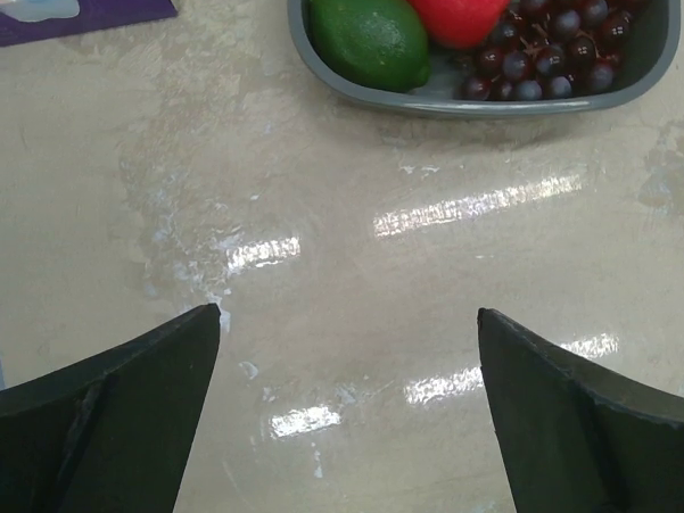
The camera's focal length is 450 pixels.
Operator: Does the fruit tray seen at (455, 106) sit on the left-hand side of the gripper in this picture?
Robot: Nope
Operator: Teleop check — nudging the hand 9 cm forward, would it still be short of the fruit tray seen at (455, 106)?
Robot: Yep
